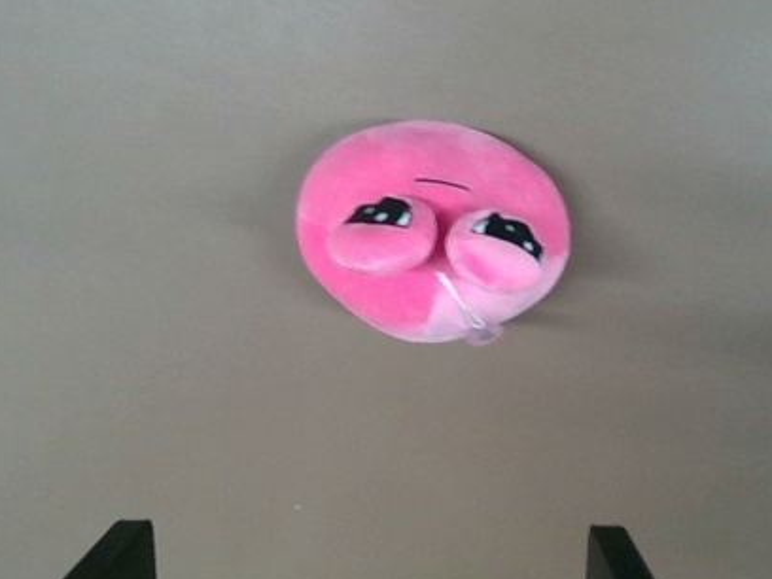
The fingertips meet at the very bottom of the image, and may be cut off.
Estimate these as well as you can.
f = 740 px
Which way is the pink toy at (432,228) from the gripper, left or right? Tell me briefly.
Going by the photo, right.
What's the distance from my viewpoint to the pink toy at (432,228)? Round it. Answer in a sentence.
It's about 42 cm away.
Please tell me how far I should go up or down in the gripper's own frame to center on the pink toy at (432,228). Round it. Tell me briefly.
8 cm up.
